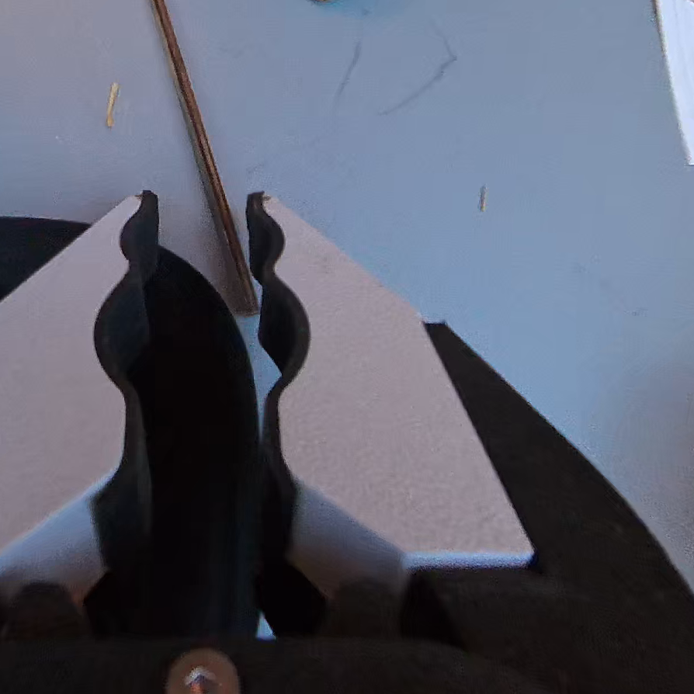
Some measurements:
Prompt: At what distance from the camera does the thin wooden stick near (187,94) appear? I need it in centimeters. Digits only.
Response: 14.9

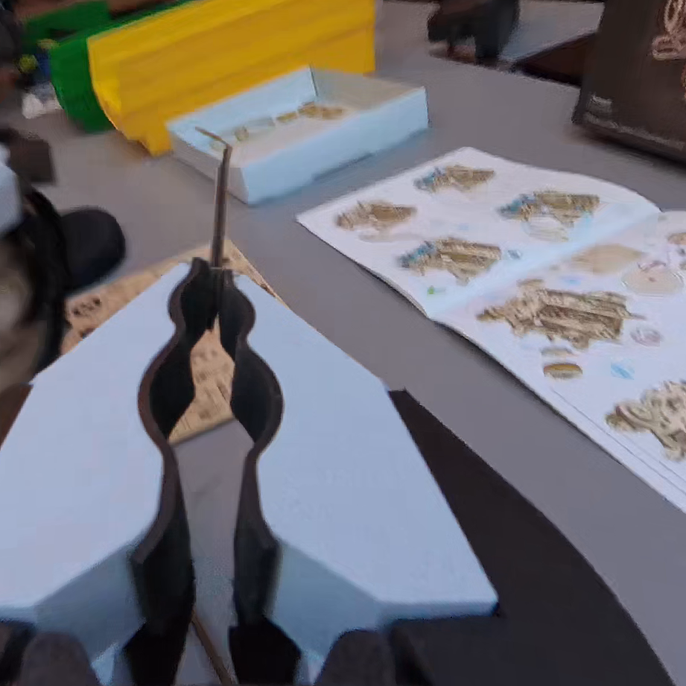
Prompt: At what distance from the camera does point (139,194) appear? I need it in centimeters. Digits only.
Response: 51.7

